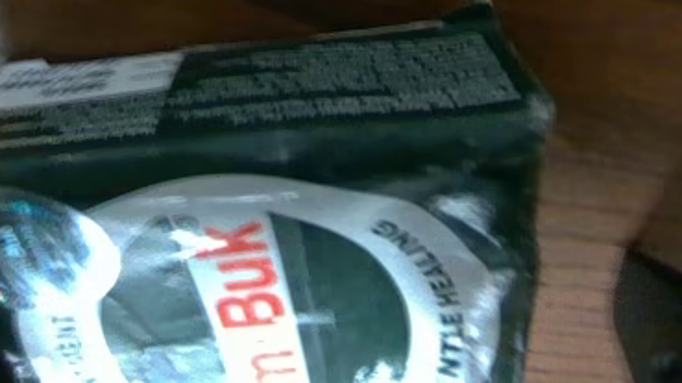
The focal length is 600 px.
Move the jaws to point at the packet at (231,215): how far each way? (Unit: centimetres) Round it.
Left: 1cm; up: 4cm
